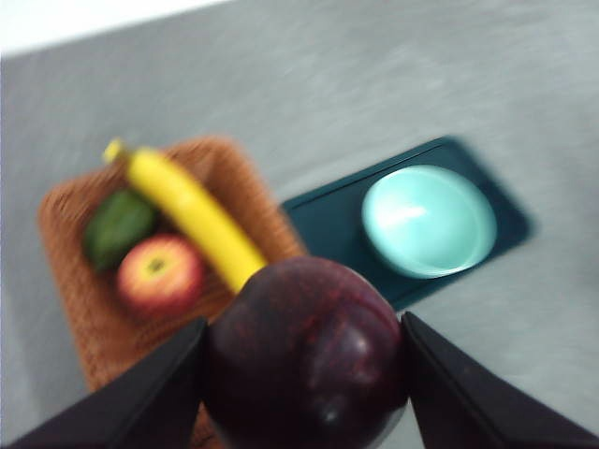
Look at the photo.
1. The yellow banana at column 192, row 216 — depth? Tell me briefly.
0.397 metres, roughly.
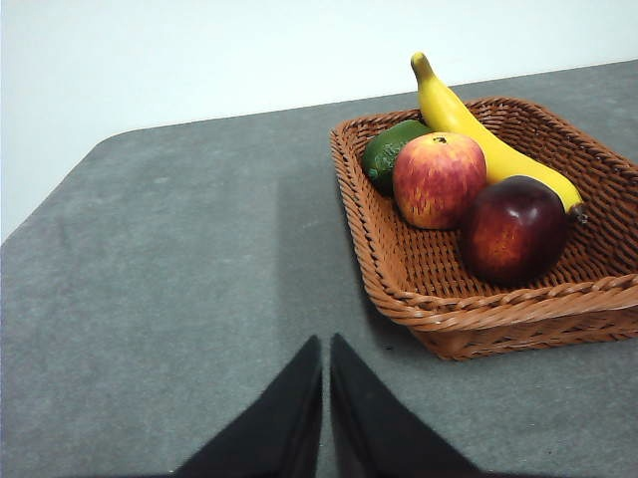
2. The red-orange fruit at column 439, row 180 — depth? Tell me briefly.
0.320 metres, roughly.
